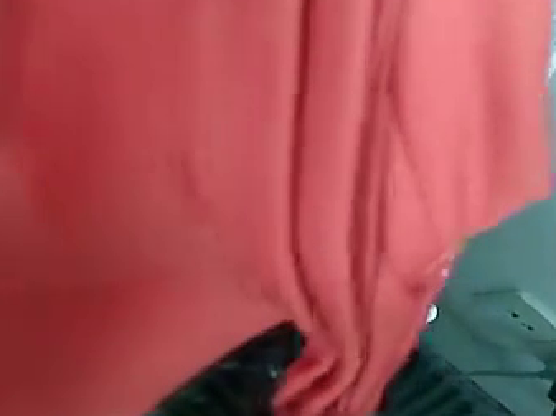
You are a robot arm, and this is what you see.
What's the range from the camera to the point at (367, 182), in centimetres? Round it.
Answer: 12 centimetres
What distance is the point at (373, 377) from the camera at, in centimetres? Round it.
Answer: 12 centimetres
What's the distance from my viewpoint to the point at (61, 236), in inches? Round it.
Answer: 6 inches
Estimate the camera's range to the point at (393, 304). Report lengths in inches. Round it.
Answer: 5 inches
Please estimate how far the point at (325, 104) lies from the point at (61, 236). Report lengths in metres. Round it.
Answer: 0.06 metres
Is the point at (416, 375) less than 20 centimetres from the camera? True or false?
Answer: true
